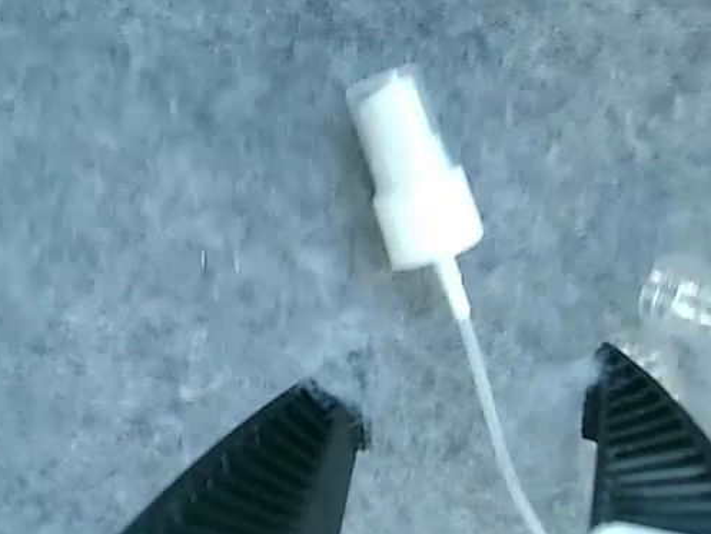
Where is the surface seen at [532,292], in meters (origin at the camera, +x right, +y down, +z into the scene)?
(0.047, 0.007, 0.168)

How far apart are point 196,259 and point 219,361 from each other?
28 millimetres

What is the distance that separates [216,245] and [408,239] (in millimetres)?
52

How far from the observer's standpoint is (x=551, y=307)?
0.17 meters

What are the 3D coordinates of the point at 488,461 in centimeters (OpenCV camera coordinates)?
(3.7, 5.5, 18.0)

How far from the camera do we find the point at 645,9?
15.1 centimetres

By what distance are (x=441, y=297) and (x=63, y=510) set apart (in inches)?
4.89

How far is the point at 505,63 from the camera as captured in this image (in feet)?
0.51

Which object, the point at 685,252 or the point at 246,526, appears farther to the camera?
the point at 685,252

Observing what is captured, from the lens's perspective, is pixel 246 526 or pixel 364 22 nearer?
pixel 246 526

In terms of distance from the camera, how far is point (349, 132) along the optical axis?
0.16m

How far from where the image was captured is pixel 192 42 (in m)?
0.16

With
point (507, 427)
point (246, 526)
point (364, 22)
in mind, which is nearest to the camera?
point (246, 526)

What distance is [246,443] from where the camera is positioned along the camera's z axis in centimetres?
10.5

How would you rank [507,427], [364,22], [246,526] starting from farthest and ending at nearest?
[507,427] → [364,22] → [246,526]

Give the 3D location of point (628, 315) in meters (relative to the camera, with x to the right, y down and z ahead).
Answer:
(0.072, 0.013, 0.168)

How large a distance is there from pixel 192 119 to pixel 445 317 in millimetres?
82

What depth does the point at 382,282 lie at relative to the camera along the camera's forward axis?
169mm

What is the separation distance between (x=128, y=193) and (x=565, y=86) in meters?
0.11

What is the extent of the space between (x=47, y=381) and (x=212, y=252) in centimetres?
5.9

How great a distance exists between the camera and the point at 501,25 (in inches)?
6.04

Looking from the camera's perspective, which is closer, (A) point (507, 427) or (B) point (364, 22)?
(B) point (364, 22)

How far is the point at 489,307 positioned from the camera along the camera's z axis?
0.17 metres
